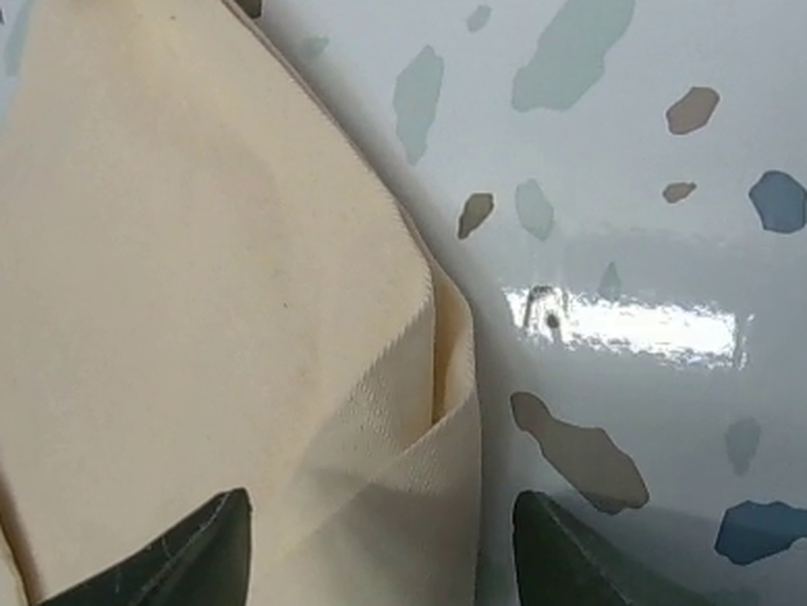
Find the left/right offset of the cloth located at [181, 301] relative to the tips of the gripper. Use centimeters.
5.5 left
Along the gripper's axis, how far is the cloth ahead of the jaws? Use centimeters. Number only.
8.1
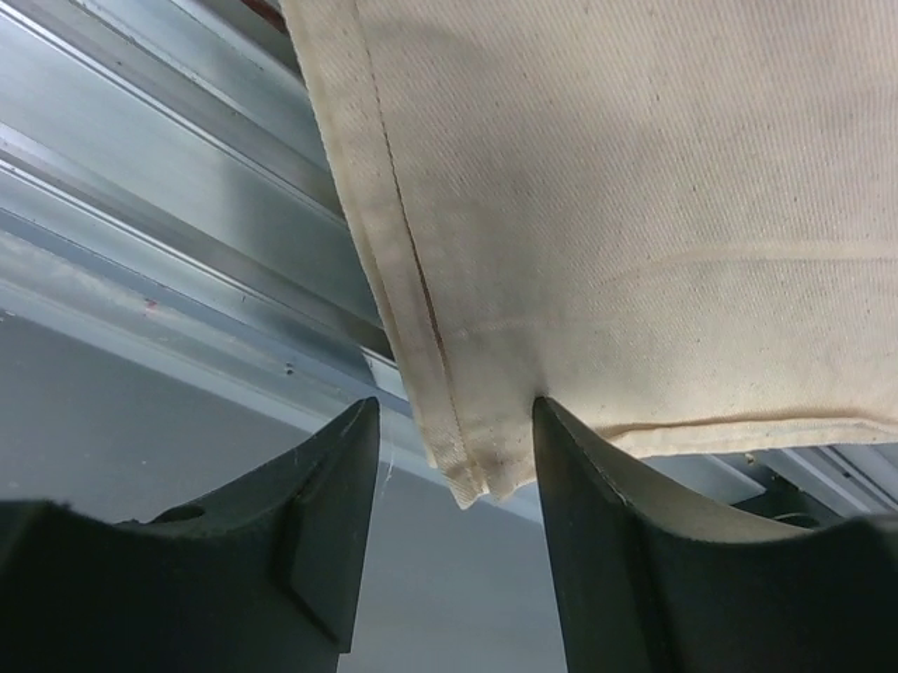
Find the left/right offset of the cloth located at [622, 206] relative to the tips of the gripper. Use centimeters.
3.2 right
